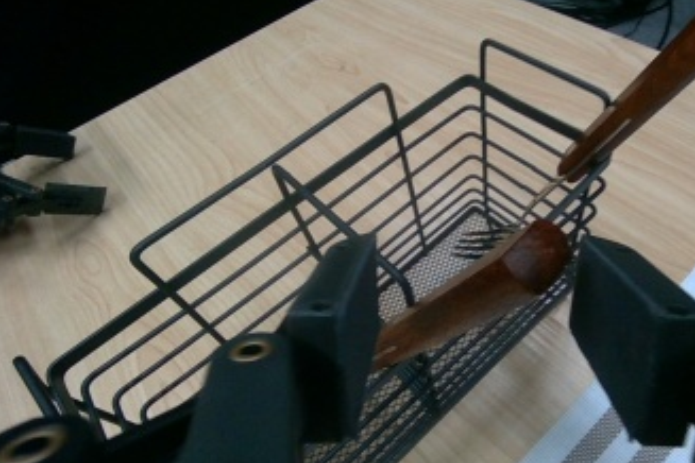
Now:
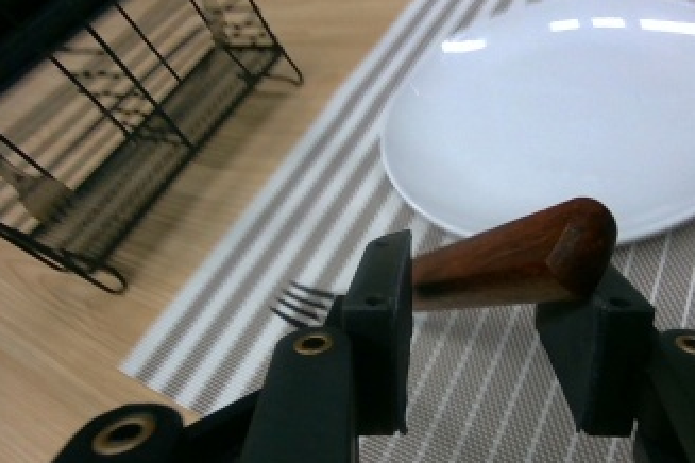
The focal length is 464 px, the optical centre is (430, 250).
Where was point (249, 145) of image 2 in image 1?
[485, 379]
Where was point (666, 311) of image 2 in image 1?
out of view
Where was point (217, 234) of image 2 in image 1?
out of view
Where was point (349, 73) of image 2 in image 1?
hidden
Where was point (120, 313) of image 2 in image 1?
out of view
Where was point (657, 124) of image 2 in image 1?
out of view
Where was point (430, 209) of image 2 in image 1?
out of view
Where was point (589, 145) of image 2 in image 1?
out of view
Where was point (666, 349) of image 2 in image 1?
on the gripper
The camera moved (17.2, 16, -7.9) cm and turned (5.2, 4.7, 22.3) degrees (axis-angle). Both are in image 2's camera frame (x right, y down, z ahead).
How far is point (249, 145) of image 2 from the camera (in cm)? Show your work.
In image 1: (485, 379)
Lens distortion: small
Without the rotation = (485, 379) rotated by (-5.2, -4.7, -22.3) degrees = (502, 399)
Parallax in y = 399 - 145 = 254 px
Pixels from centre = 399 - 250 = 149 px
Depth = (focal length * move down - pixels from centre * move ahead) / parallax = (464 * 16 - 149 * (-7.9)) / 254 = (7424 - (-1177.1)) / 254 = 8601.1 / 254 = 33.9 cm
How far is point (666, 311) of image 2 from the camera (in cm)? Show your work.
In image 1: out of view, so can't triangulate
Estimated depth ≈ 18.3 cm
